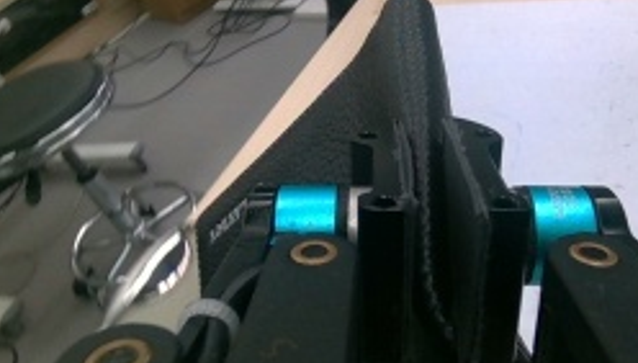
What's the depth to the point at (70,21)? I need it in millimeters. 2535mm
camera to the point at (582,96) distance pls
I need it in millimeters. 438mm
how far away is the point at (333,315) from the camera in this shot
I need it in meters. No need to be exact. 0.06m
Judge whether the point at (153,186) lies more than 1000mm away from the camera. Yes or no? yes
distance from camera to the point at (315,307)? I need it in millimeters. 64mm
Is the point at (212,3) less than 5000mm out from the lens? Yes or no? yes
